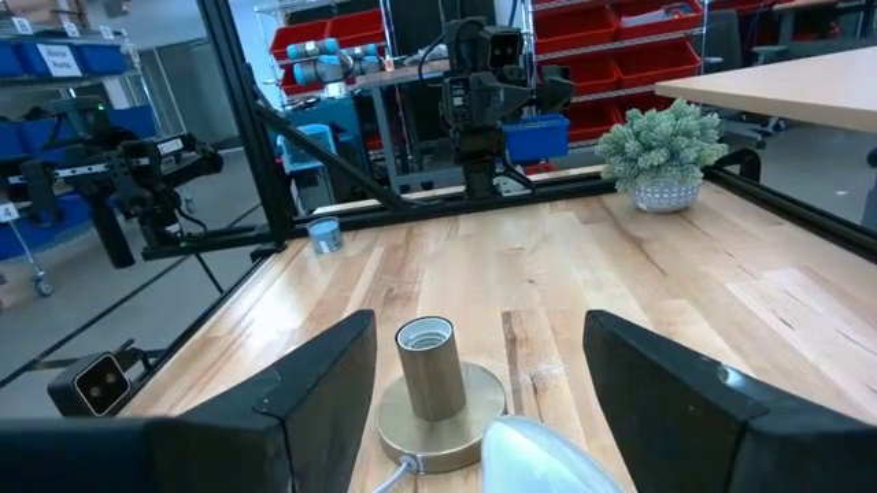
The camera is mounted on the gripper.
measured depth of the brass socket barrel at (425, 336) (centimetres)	30.0
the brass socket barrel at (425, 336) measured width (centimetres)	3.7
